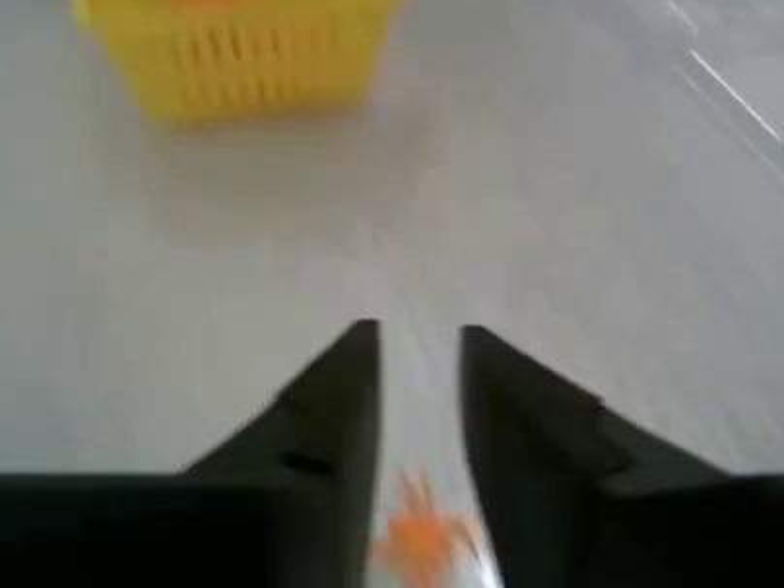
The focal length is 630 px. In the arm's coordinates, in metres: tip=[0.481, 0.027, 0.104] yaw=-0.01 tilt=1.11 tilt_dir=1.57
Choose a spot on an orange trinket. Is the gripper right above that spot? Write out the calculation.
Orange trinket: at (420, 532)
Where the gripper would land: (413, 516)
Offset right in the image ≈ 0.002 m
Offset up in the image ≈ -0.004 m
Image right, in the arm's axes = (cos(yaw), sin(yaw)) = (cos(-0.01), sin(-0.01)) = (1.000, -0.010)
Image up, in the arm's axes = (-sin(yaw), cos(yaw)) = (0.010, 1.000)
Move = offset right × image right + offset up × image up = 0.002 × (1.000, -0.010) + (-0.004) × (0.010, 1.000) = (0.002, -0.004) m
Target = tip + move = (0.481, 0.027) + (0.002, -0.004) = (0.483, 0.023) m
Length of the move = √(0.002² + (-0.004)²) = 0.004 m
Lined up (within 0.02 m)? 0.004 < 0.02, so yes
